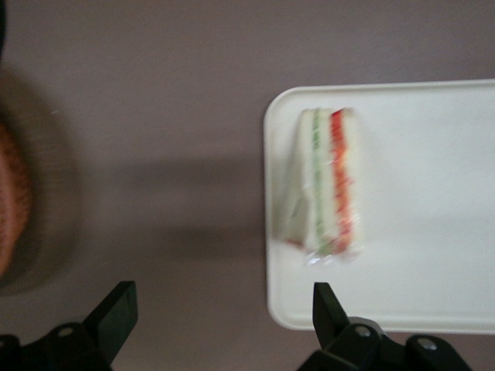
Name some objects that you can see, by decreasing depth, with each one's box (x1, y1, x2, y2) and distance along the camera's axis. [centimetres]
white tray: [265, 80, 495, 333], 31.2 cm
brown round object: [0, 122, 32, 276], 29.1 cm
wrapped sandwich: [281, 108, 358, 257], 23.9 cm

